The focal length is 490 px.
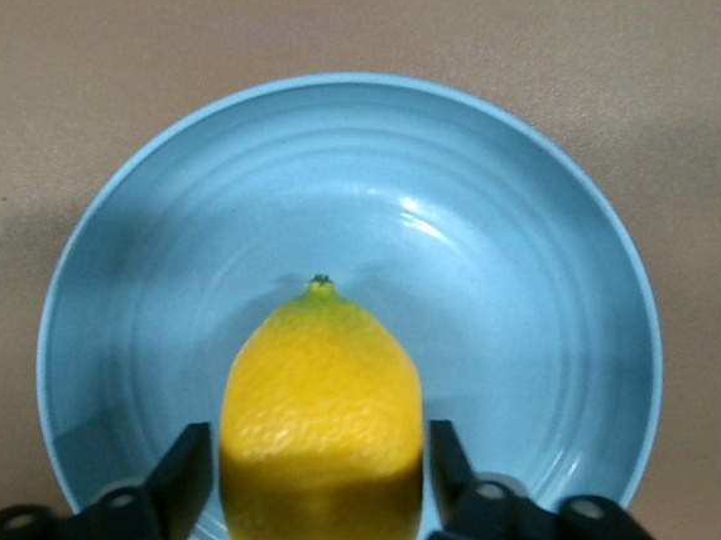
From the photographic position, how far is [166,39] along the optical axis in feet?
0.538

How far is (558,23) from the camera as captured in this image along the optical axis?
0.166 m

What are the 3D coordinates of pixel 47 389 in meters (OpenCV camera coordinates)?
(-0.101, 0.038, 0.155)

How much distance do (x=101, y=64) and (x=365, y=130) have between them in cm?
9.5

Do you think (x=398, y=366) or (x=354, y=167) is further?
(x=354, y=167)

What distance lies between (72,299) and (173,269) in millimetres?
32

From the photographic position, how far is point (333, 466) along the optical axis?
0.120m

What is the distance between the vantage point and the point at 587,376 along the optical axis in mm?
170

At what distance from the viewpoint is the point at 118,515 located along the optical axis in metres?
0.105

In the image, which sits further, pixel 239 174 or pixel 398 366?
pixel 239 174

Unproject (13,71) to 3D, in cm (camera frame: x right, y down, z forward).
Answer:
(-12.1, -6.9, 16.5)

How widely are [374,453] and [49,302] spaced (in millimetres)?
110

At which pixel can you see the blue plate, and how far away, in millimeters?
[514,270], 169 millimeters

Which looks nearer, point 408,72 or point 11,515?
point 11,515

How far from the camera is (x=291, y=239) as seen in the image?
167 mm

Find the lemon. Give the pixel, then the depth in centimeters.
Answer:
[322,396], 12.2 centimeters

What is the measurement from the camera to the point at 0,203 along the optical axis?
17.2 centimetres

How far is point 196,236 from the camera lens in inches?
6.41

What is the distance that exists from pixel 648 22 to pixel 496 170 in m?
0.078
